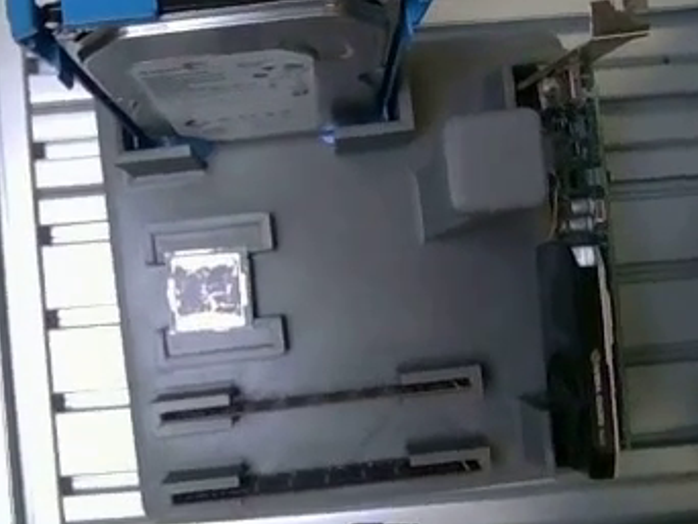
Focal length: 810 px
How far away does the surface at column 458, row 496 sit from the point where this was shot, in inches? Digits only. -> 14.7
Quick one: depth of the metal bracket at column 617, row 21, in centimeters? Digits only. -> 25.7
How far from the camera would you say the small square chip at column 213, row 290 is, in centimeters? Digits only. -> 35.5
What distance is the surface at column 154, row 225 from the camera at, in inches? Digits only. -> 14.2
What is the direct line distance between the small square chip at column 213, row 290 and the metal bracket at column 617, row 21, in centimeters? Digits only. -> 19.5
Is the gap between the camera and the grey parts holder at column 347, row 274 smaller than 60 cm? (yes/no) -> yes
